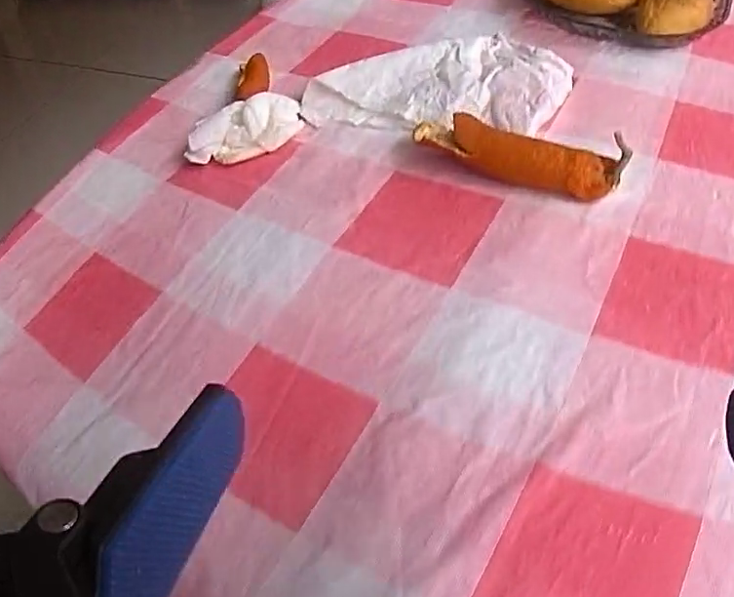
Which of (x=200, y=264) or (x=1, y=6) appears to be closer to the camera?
(x=200, y=264)

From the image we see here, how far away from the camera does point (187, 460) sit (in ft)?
0.31

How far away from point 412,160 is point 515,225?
0.211ft

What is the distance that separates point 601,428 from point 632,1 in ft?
0.91

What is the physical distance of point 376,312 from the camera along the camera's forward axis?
0.734ft

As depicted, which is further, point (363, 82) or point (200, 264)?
point (363, 82)

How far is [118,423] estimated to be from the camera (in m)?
0.21

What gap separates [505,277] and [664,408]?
78mm

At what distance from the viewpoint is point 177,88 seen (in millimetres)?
353

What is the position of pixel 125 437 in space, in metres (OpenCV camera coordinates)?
(-0.090, 0.052, 0.206)

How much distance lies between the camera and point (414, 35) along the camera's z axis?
348mm

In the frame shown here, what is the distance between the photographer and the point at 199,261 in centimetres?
25.6

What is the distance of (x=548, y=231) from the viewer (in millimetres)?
232

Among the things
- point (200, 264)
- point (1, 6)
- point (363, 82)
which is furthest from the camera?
point (1, 6)

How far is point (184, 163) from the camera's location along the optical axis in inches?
11.93

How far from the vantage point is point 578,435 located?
17.7 centimetres

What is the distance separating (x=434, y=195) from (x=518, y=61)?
0.10 metres

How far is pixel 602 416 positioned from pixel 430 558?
7.1 centimetres

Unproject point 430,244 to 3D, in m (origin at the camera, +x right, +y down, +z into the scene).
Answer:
(0.025, -0.022, 0.240)

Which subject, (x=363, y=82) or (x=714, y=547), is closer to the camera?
(x=714, y=547)

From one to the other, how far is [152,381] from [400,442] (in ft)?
0.32

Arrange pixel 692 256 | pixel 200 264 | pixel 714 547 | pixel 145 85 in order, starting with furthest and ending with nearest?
pixel 145 85
pixel 200 264
pixel 692 256
pixel 714 547

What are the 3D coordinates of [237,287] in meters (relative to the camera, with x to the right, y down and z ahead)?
(-0.053, -0.004, 0.243)
